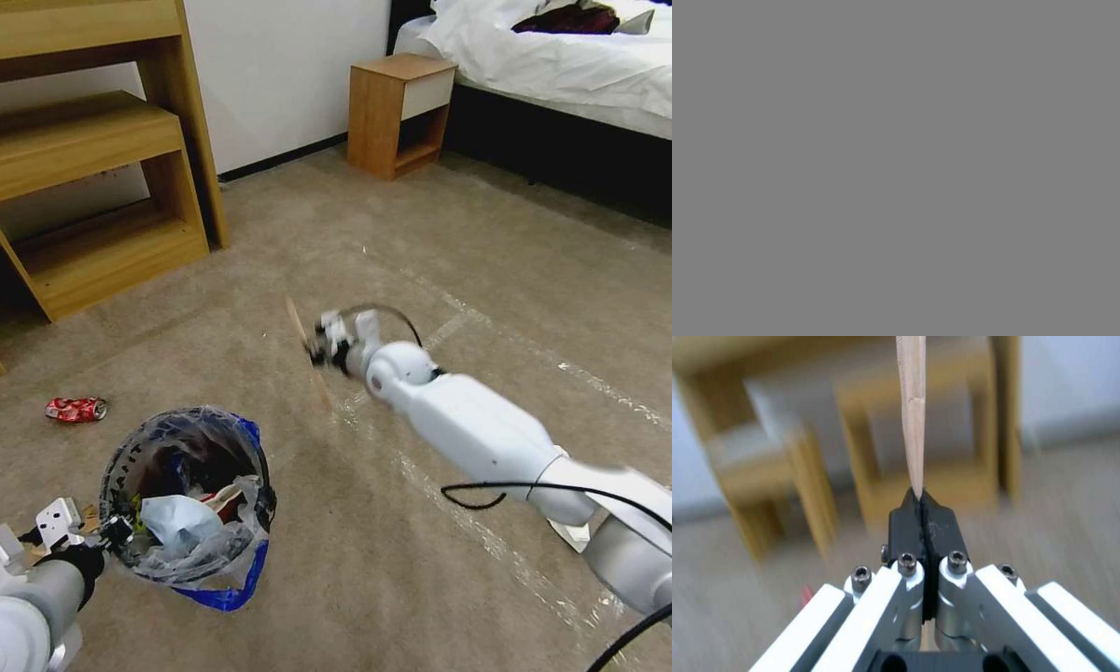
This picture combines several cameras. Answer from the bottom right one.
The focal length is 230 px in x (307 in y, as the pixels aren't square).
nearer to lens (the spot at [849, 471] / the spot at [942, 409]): The spot at [942, 409]
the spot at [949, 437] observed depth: 1.3 metres
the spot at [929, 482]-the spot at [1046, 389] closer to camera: The spot at [929, 482]
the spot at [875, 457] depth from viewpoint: 1.3 metres
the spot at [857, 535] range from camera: 1.0 metres
